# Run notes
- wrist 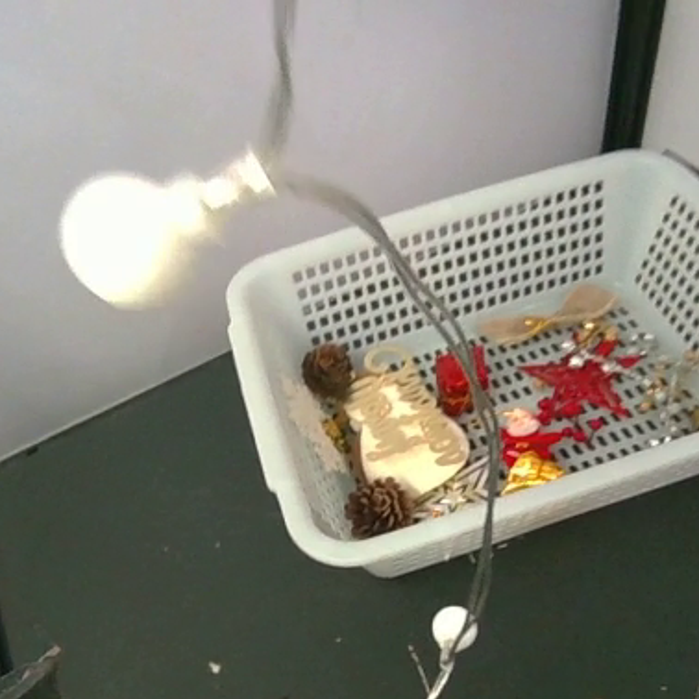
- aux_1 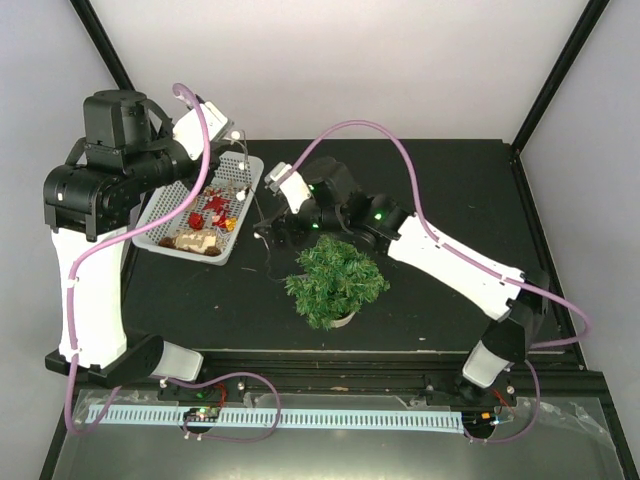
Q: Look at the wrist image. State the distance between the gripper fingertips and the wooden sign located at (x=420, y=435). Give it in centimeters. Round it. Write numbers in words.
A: Forty-one centimetres.
